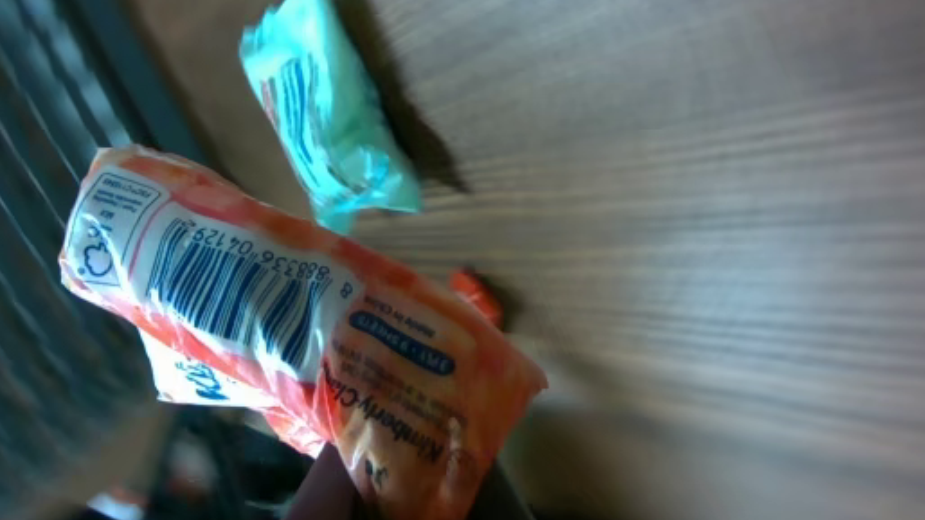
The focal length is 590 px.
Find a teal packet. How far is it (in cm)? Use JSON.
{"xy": [315, 90], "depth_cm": 26.4}
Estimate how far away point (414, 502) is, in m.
0.07
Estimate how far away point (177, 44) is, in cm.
39.3
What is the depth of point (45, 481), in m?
0.34
